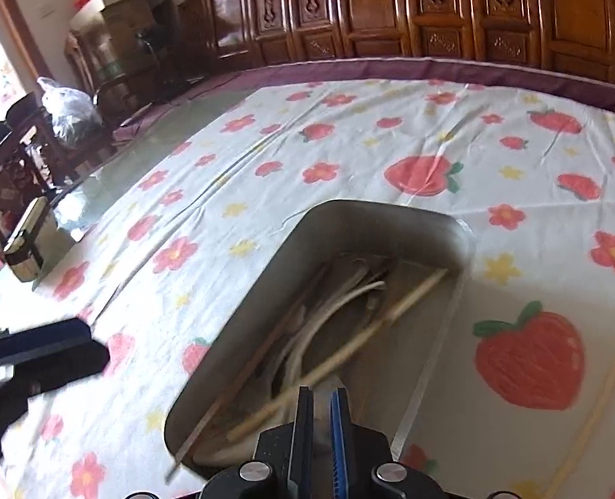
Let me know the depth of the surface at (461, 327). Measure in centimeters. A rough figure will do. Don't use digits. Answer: twenty-three centimetres
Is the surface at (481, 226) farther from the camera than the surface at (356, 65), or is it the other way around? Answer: the surface at (356, 65)
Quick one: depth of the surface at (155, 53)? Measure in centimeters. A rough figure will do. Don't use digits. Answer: one hundred forty-six centimetres
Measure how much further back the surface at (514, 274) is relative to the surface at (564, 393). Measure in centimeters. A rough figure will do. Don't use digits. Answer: seven centimetres
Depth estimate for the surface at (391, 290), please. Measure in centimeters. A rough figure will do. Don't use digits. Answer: twenty-six centimetres
